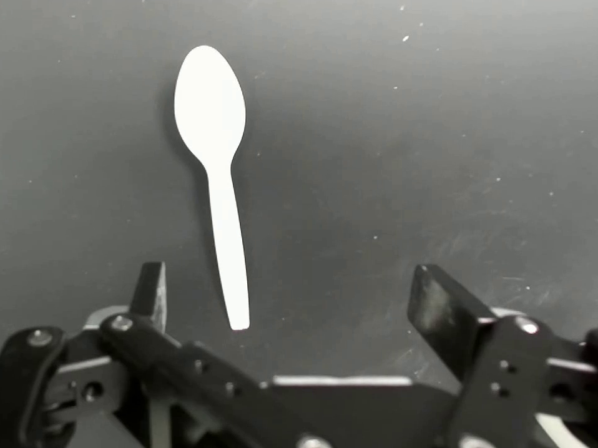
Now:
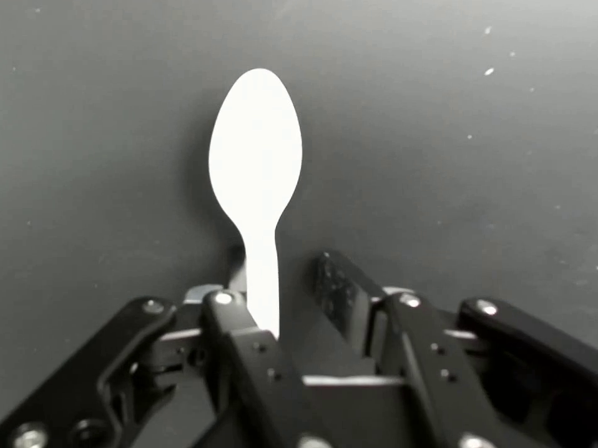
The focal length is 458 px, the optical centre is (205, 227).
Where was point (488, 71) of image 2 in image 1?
[404, 38]
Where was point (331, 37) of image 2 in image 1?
[287, 21]
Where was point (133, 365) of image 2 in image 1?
on the gripper
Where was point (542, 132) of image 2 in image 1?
[447, 81]
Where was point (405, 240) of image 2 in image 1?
[354, 169]
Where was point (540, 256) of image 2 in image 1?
[455, 174]
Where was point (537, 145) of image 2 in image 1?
[444, 90]
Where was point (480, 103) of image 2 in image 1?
[401, 62]
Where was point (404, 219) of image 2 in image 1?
[352, 153]
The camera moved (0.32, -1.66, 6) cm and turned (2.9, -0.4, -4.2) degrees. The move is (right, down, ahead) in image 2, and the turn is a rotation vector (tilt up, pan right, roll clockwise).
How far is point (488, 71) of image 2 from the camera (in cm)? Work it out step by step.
Match in image 1: (404, 38)
Lens distortion: small
With the camera's turn undone = (404, 38) rotated by (-2.9, 0.4, 4.2) degrees = (416, 79)
Disparity in x = 416 - 488 = -72 px
Pixels from centre = 416 - 205 = 211 px
Depth = (focal length * move right - pixels from centre * move ahead) / disparity = (458 * 0.32 - 211 * 6) / (-72) = (146.56 - 1266) / (-72) = -1119.44 / (-72) = 15.5 cm
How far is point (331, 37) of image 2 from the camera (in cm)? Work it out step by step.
Match in image 1: (287, 21)
Lens distortion: small
With the camera's turn undone = (287, 21) rotated by (-2.9, 0.4, 4.2) degrees = (302, 54)
Disparity in x = 302 - 331 = -29 px
Pixels from centre = 302 - 205 = 97 px
Depth = (focal length * move right - pixels from centre * move ahead) / disparity = (458 * 0.32 - 97 * 6) / (-29) = (146.56 - 582) / (-29) = -435.44 / (-29) = 15.0 cm
